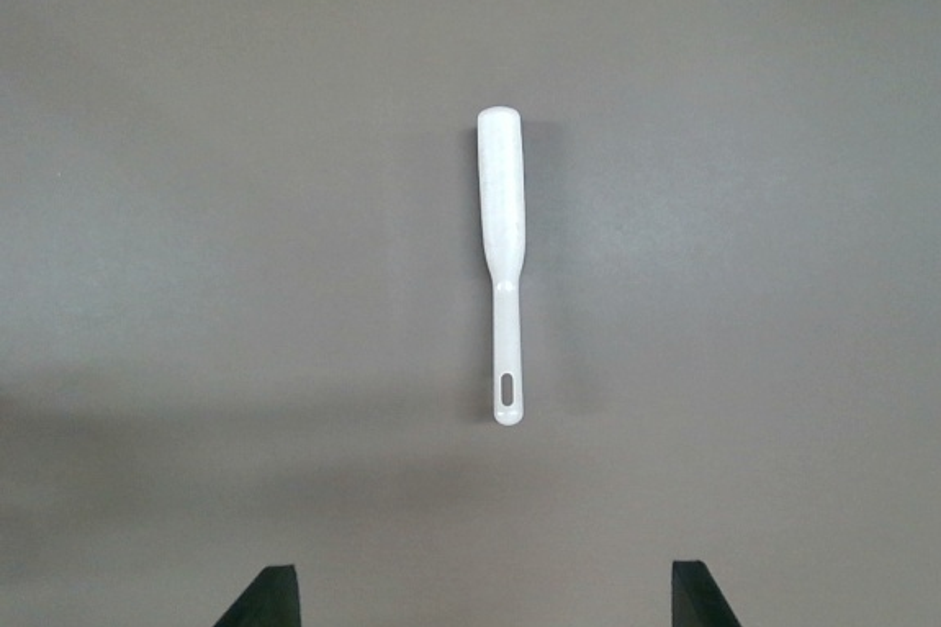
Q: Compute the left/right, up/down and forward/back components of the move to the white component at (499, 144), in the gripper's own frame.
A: Left 0.9 cm; up 18.5 cm; forward 40.8 cm.
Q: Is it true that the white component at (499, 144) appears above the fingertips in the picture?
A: Yes.
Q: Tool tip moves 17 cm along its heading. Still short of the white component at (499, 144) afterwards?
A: Yes.
